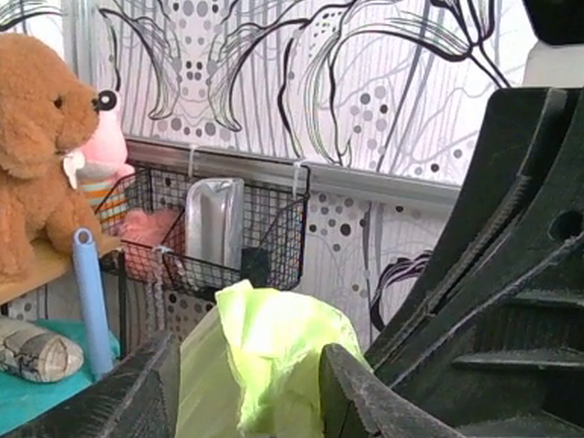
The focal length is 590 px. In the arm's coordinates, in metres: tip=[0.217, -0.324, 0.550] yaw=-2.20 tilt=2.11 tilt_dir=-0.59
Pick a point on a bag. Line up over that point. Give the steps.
Bag: at (249, 358)
Where the gripper would land: (247, 349)
Gap right in the image ≈ 0.001 m
Gap up in the image ≈ -0.002 m
Image right, in the arm's axes = (cos(yaw), sin(yaw)) = (cos(-2.20), sin(-2.20)) = (-0.589, -0.808)
Image up, in the arm's axes = (-sin(yaw), cos(yaw)) = (0.808, -0.589)
Move = gap right × image right + gap up × image up = 0.001 × (-0.589, -0.808) + (-0.002) × (0.808, -0.589) = (-0.002, 0.000) m
New position = tip + move = (0.217, -0.324) + (-0.002, 0.000) = (0.215, -0.324) m
Distance to move = √((-0.002)² + 0.000²) = 0.002 m
Lined up before the move (within 0.02 m)? 0.002 < 0.02, so yes
